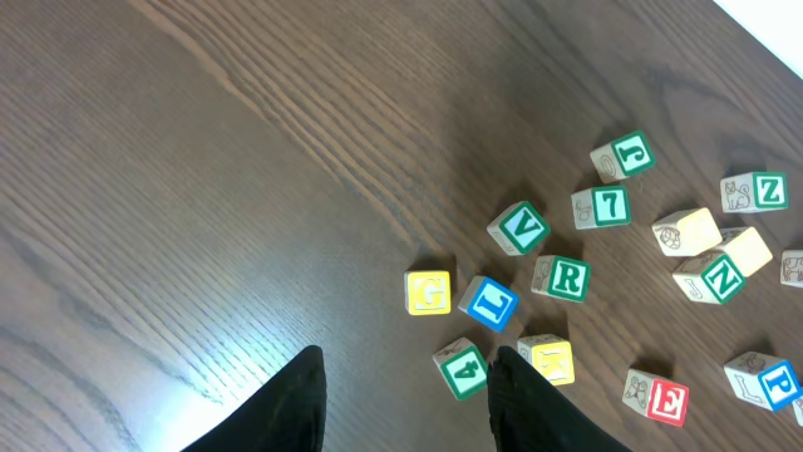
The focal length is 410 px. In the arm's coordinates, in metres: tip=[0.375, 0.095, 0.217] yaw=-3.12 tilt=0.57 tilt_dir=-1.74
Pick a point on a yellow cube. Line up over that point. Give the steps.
Yellow cube: at (428, 288)
Where the gripper would land: (368, 299)
Error right in the picture ≈ 0.041 m
Error up in the picture ≈ 0.011 m
Picture right, in the arm's axes = (cos(yaw), sin(yaw)) = (cos(-3.12), sin(-3.12)) = (-1.000, -0.022)
Picture up, in the arm's axes = (-sin(yaw), cos(yaw)) = (0.022, -1.000)
Move = error right × picture right + error up × picture up = 0.041 × (-1.000, -0.022) + 0.011 × (0.022, -1.000) = (-0.041, -0.012) m
Target = tip + move = (0.375, 0.095) + (-0.041, -0.012) = (0.334, 0.083) m
Distance to move = √((-0.041)² + (-0.012)²) = 0.043 m
Lined up to begin with (within 0.02 m)? 0.043 ≥ 0.02, so no
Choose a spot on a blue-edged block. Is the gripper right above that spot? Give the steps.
Blue-edged block: at (489, 301)
Where the gripper would land: (368, 299)
Error right in the picture ≈ 0.086 m
Error up in the picture ≈ 0.001 m
Picture right, in the arm's axes = (cos(yaw), sin(yaw)) = (cos(-3.12), sin(-3.12)) = (-1.000, -0.022)
Picture up, in the arm's axes = (-sin(yaw), cos(yaw)) = (0.022, -1.000)
Move = error right × picture right + error up × picture up = 0.086 × (-1.000, -0.022) + 0.001 × (0.022, -1.000) = (-0.086, -0.003) m
Target = tip + move = (0.375, 0.095) + (-0.086, -0.003) = (0.289, 0.092) m
Distance to move = √((-0.086)² + (-0.003)²) = 0.086 m
Lined up (within 0.02 m)? 0.086 ≥ 0.02, so no
